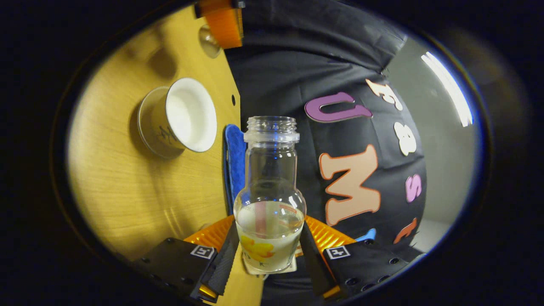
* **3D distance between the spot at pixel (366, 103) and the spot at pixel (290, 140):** 88.8 centimetres.
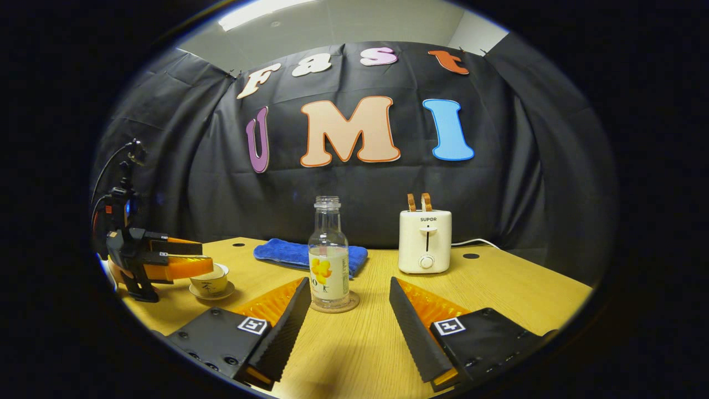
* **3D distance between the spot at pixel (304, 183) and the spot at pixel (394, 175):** 34.2 centimetres.
